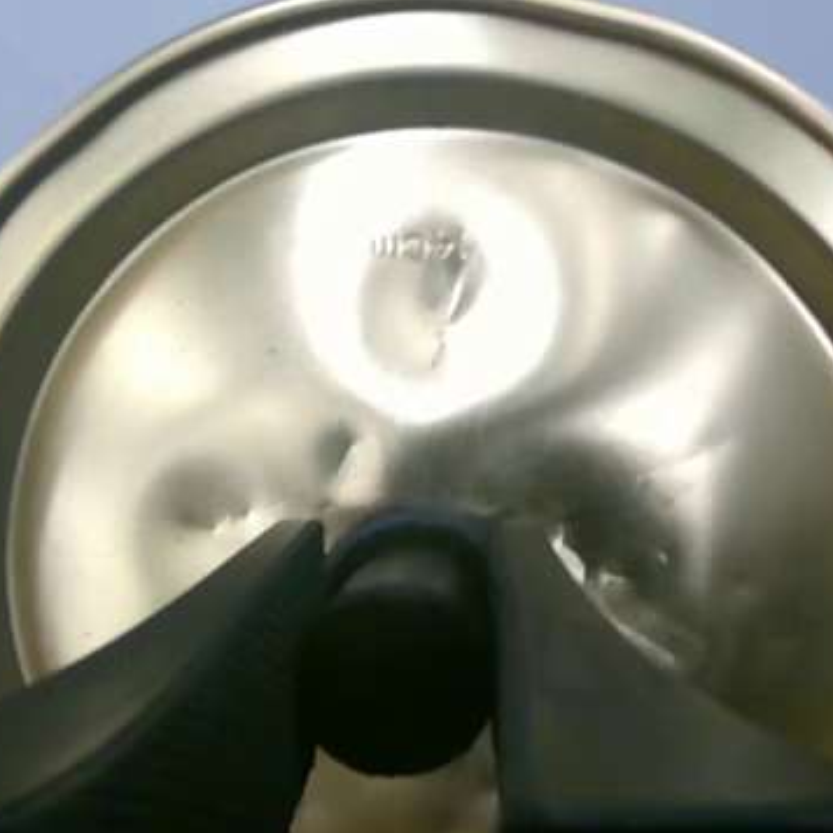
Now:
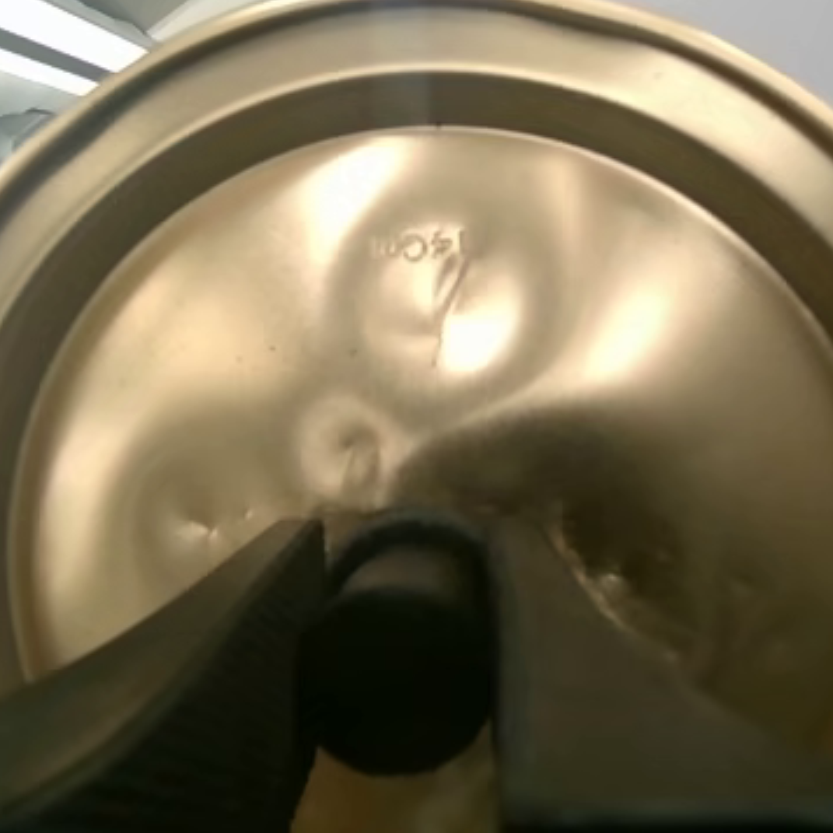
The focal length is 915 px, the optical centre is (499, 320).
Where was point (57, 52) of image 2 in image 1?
out of view
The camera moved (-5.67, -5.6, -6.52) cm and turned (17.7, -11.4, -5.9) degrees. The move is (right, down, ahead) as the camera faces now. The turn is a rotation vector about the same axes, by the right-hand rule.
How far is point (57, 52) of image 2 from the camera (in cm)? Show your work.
Same point in image 1: out of view, so can't triangulate
Estimated depth ≈ 163.5 cm
